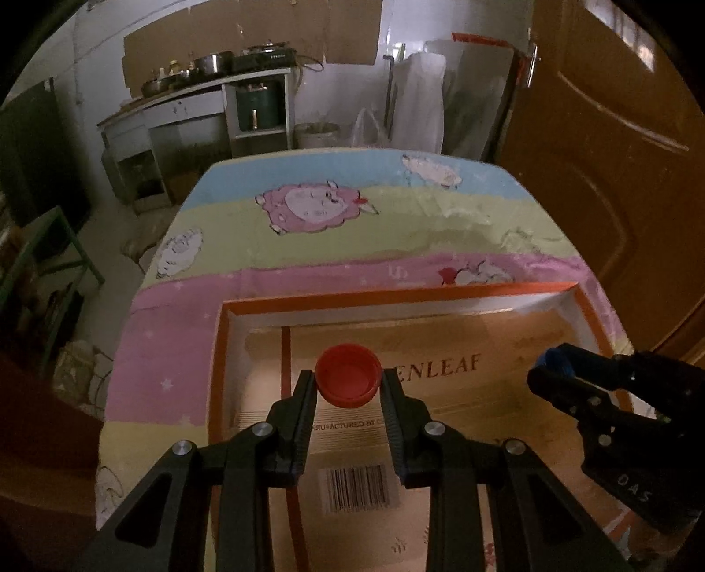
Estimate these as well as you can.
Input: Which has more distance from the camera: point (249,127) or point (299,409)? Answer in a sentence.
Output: Comparing point (249,127) and point (299,409), the more distant object is point (249,127).
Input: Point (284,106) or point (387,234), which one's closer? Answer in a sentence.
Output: Of point (387,234) and point (284,106), the one in front from the camera's view is point (387,234).
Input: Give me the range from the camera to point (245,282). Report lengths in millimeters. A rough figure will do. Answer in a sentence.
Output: The camera's distance to point (245,282) comes out to 209 millimetres.
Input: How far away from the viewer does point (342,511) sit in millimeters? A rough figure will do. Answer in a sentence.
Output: Point (342,511) has a depth from the camera of 114 millimetres.
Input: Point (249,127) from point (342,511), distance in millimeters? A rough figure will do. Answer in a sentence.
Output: The distance separating point (249,127) and point (342,511) is roughly 1629 millimetres.
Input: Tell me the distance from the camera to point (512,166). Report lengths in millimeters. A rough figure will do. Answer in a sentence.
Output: The estimated depth of point (512,166) from the camera is 728 millimetres.
